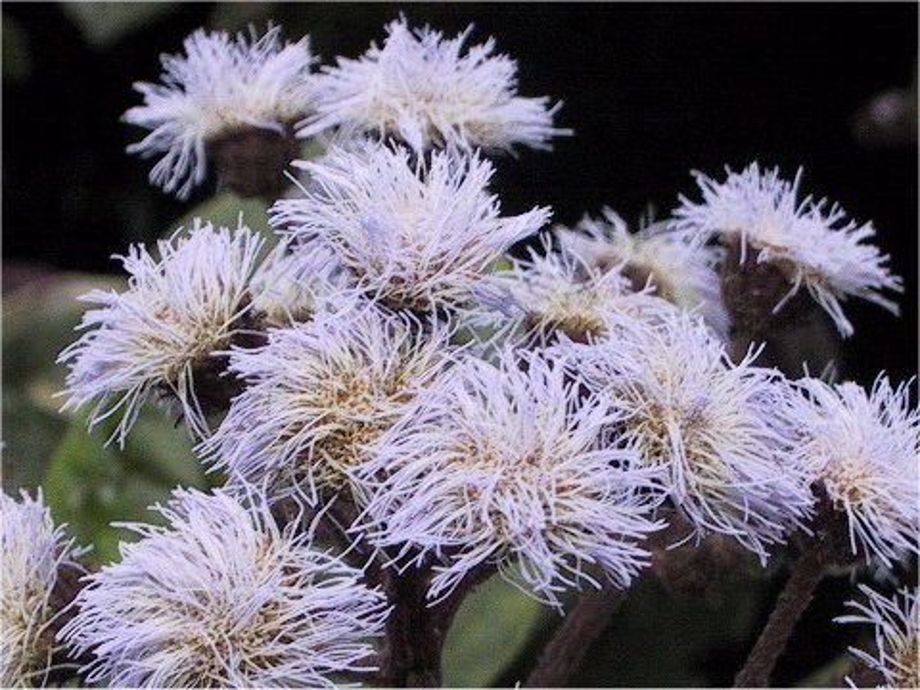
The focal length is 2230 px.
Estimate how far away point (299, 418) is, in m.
0.098
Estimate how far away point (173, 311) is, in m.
0.104
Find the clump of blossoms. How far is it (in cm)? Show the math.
Pixel: (510, 480)
Edge pixels: (376, 453), (652, 506)
Apparent span = √((652 − 376)² + (506 − 453)²) = 281 px
True span ≈ 1.2 cm
Depth = focal length × true span / apparent span = 2230 × 1.2 / 281 = 9.5 cm
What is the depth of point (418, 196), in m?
0.103
